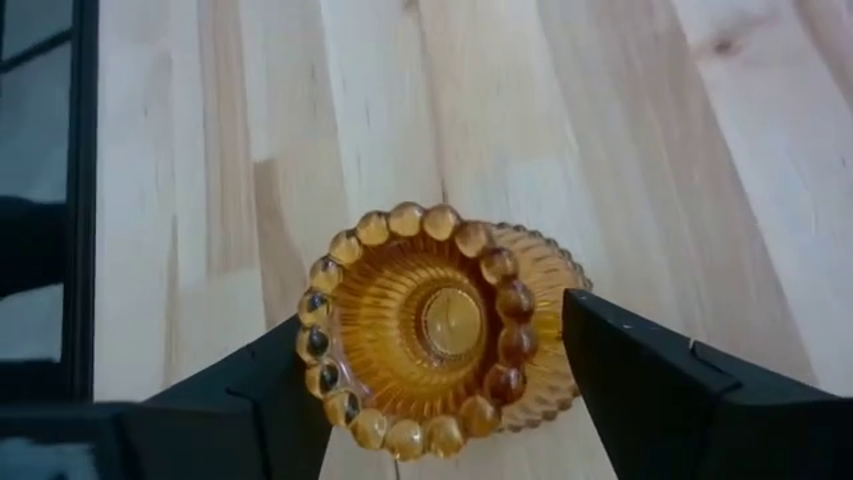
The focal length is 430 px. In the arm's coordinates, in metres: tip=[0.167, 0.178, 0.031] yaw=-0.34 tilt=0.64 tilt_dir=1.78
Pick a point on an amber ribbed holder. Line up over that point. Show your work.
Amber ribbed holder: at (431, 351)
Going straight down, the gripper lands at: (466, 312)
Offset right in the picture ~ -0.001 m
Offset up in the picture ~ -0.008 m
Picture right, in the arm's axes = (cos(yaw), sin(yaw)) = (cos(-0.34), sin(-0.34)) = (0.943, -0.333)
Picture up, in the arm's axes = (-sin(yaw), cos(yaw)) = (0.333, 0.943)
Move = offset right * picture right + offset up * picture up = -0.001 * (0.943, -0.333) + (-0.008) * (0.333, 0.943) = (-0.004, -0.007) m
New position = tip + move = (0.167, 0.178) + (-0.004, -0.007) = (0.163, 0.171) m
Distance to move = sqrt((-0.004)**2 + (-0.007)**2) = 0.008 m
Lined up already (within 0.02 m)? 0.008 < 0.02, so yes
